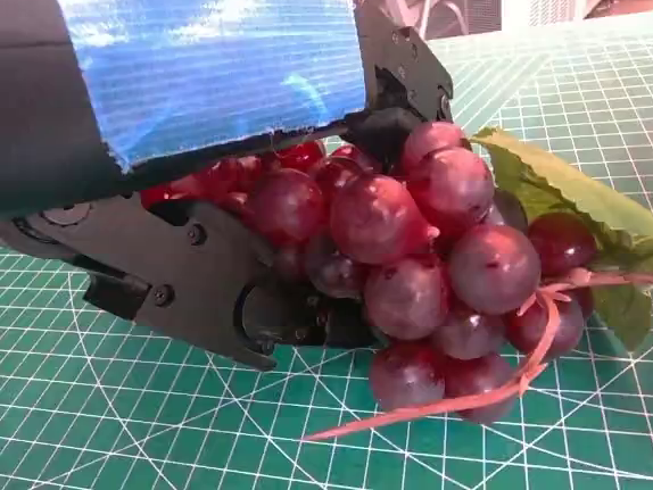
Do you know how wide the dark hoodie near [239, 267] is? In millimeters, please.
This image doesn't seem to have a dark hoodie in it.
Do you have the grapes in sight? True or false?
true
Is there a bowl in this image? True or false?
false
